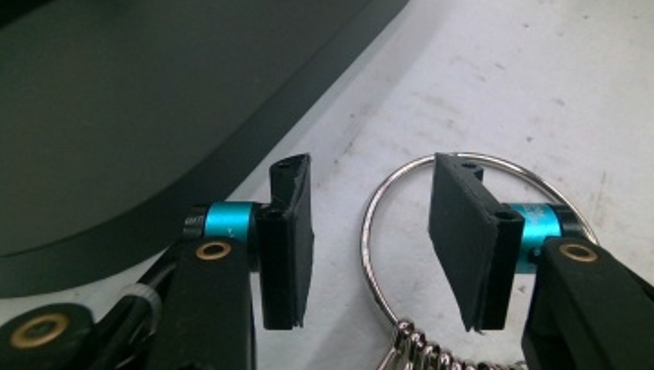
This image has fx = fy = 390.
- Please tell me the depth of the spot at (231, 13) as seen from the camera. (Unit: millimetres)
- Looks like 191 millimetres.
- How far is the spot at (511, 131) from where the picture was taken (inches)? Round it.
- About 7 inches.
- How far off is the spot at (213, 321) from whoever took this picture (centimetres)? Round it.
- Maybe 5 centimetres.
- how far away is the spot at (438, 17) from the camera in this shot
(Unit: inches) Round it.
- It's roughly 8 inches from the lens.
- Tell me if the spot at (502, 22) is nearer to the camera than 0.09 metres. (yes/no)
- No.
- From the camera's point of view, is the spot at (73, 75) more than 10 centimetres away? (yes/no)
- Yes.
